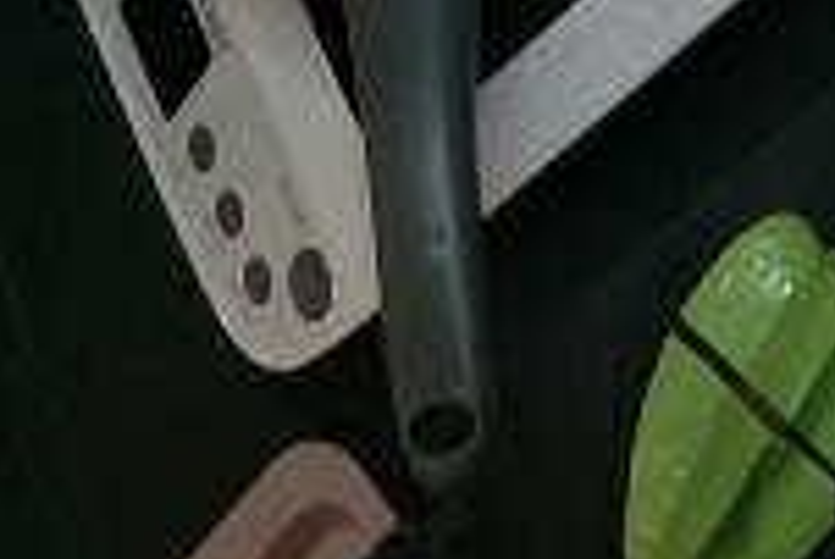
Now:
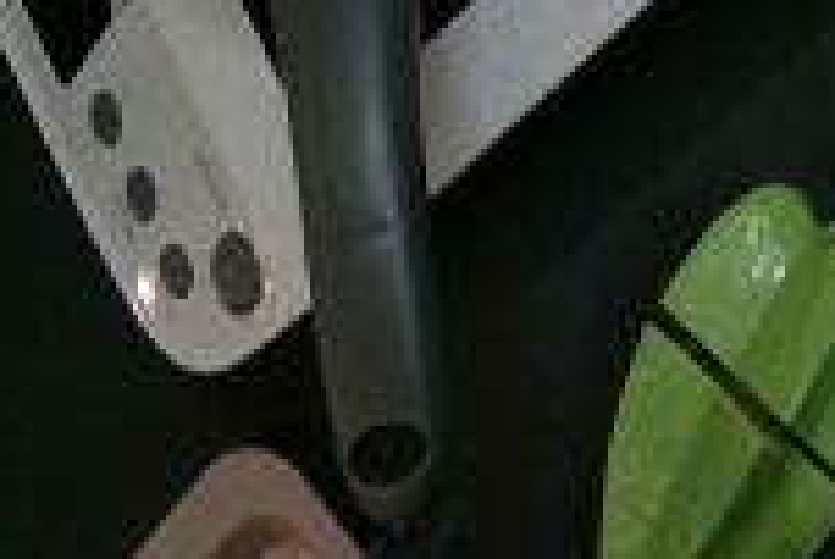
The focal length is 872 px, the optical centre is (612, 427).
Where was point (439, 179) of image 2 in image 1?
[491, 202]
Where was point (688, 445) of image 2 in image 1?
[703, 442]
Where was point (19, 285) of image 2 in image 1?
[117, 293]
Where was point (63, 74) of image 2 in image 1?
[167, 110]
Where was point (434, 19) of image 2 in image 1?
[488, 65]
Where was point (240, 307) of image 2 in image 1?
[313, 312]
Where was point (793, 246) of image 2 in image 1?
[799, 267]
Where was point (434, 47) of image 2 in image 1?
[488, 89]
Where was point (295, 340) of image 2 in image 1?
[363, 342]
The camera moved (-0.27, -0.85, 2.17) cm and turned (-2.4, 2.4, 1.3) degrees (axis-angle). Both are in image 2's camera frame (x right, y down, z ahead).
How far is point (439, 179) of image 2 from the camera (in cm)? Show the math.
Same point in image 1: (491, 202)
Lens distortion: small, but non-square pixels can throw off triangulation
Depth by eye ≈ 16.9 cm
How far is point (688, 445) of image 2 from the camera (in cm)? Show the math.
Same point in image 1: (703, 442)
Lens distortion: small
Corrected for the turn = (703, 442) rotated by (2.4, -2.4, -1.3) degrees = (666, 404)
Shift in y = 404 − 445 = -41 px
Pixels from centre = 404 − 427 = -23 px
Depth = (focal length × move down − pixels from centre × move ahead) ÷ shift = (872 × (-0.85) − (-23) × 2.17) ÷ (-41) = (-741.2 − (-49.91)) ÷ (-41) = -691.29 ÷ (-41) = 16.9 cm
